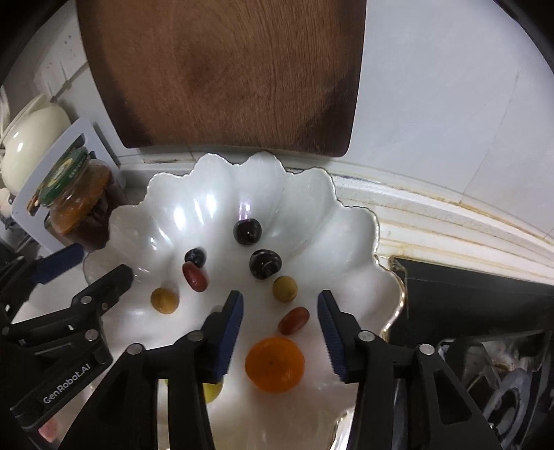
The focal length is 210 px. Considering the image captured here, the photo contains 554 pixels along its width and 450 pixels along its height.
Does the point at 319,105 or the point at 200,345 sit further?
the point at 319,105

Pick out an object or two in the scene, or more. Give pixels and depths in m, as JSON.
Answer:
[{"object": "scalloped white bowl", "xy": [349, 235], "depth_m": 0.175}]

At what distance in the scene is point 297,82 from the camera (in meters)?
0.115

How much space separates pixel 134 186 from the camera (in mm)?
298

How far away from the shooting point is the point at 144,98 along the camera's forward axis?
0.142 metres

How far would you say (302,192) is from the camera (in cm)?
20.3

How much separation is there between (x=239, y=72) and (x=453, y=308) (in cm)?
29.8

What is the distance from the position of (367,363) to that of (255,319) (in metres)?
0.137

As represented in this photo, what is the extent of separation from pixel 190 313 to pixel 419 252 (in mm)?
256

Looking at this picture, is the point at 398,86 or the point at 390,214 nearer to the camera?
the point at 398,86

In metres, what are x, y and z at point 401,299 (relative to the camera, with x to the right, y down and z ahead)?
(0.080, 0.040, 0.120)

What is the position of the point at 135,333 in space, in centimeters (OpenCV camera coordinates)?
(-14.7, 9.8, 16.6)

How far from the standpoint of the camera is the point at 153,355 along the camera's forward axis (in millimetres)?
67

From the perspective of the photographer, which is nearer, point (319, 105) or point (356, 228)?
point (319, 105)

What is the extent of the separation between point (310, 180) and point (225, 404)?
22.0 cm

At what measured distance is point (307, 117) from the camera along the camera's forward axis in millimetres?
138

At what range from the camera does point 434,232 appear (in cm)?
22.1

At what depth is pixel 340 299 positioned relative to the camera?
0.172 m
